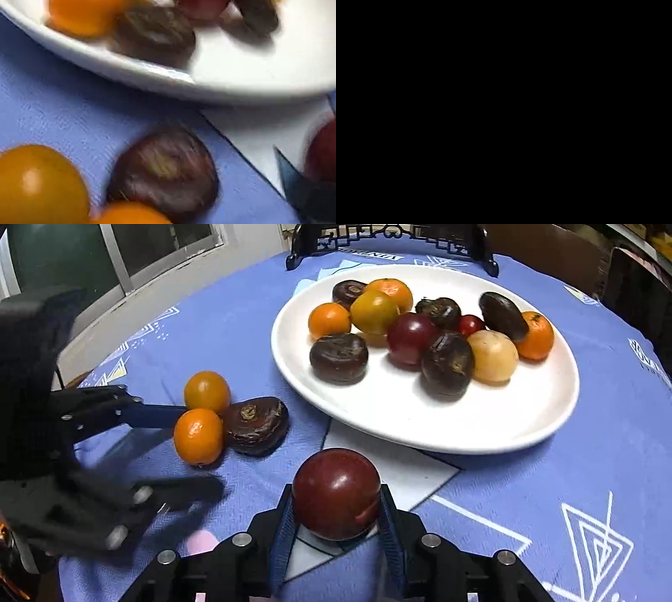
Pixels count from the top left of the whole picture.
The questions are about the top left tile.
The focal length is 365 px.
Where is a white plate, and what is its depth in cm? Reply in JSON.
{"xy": [318, 59], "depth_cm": 19.5}
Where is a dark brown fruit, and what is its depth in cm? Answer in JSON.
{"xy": [164, 175], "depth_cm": 12.5}
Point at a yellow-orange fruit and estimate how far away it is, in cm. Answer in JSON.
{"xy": [34, 197], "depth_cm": 10.2}
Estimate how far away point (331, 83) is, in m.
0.148
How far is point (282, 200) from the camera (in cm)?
14.9
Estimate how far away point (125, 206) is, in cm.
10.8
